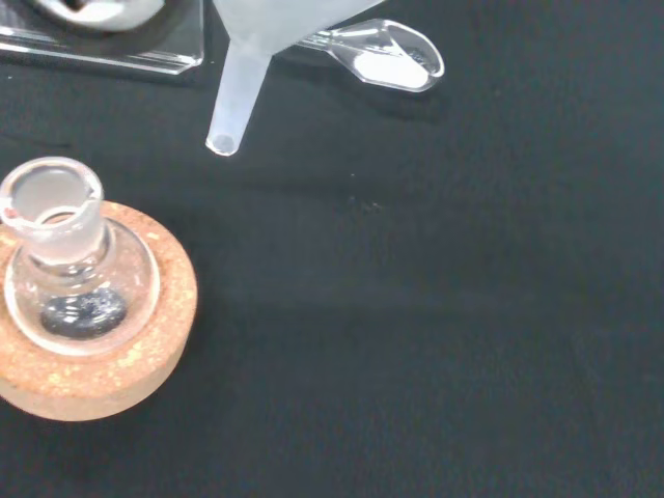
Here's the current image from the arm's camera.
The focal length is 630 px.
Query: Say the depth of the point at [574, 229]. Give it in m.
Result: Depth: 0.368 metres.
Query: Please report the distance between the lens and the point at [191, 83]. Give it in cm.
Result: 32.9 centimetres, roughly.
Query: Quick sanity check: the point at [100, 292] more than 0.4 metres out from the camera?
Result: no
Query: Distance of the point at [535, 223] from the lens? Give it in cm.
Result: The camera is 36.1 centimetres from the point at [535, 223].
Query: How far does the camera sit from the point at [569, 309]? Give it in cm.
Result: The point at [569, 309] sits about 33.7 centimetres away.
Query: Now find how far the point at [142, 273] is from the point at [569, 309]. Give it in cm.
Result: Straight line: 22.4 centimetres.
